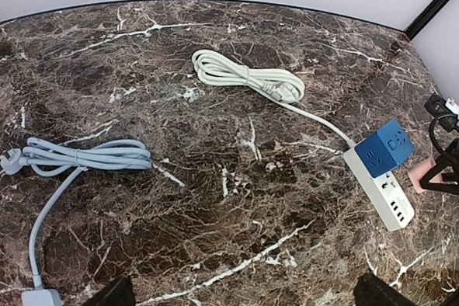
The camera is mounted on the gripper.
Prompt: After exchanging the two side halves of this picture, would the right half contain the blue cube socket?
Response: no

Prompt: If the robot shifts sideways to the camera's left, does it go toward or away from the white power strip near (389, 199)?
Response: away from

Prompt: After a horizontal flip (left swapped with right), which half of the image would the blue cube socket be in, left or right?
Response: left

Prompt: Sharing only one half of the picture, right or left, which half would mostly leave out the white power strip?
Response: left

